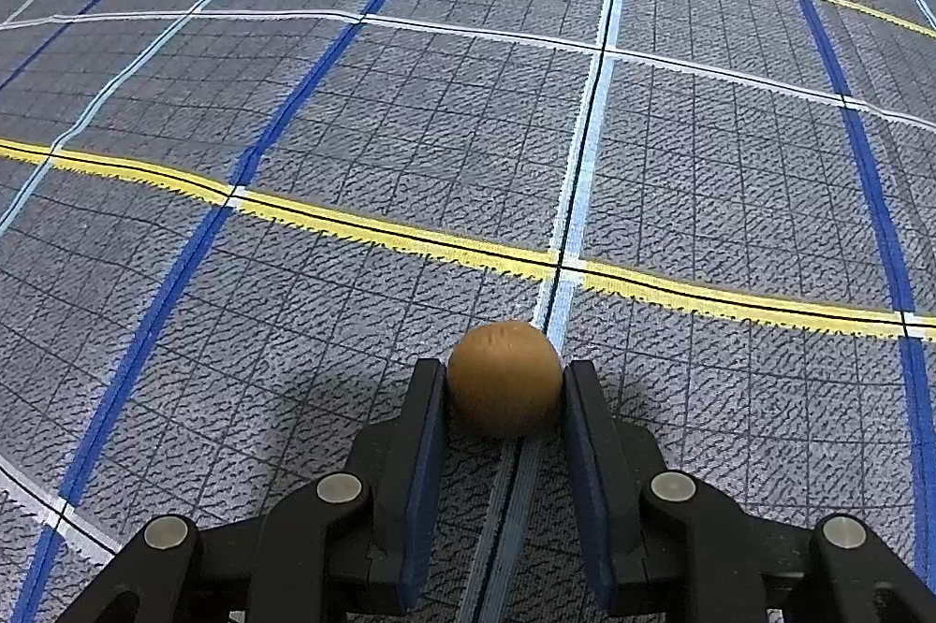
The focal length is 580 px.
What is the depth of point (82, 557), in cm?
9.4
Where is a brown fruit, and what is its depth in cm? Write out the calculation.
Pixel: (503, 380)
Opposite edges: (446, 379), (563, 379)
Span in pixels = 563 − 446 = 117 px
Actual span ≈ 2.3 cm
Depth = focal length × actual span ÷ span in pixels = 580 × 2.3 ÷ 117 = 11.4 cm
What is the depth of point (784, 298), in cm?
14.3
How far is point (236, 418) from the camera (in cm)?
12.2
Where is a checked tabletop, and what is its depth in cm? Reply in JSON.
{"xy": [693, 156], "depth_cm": 17.8}
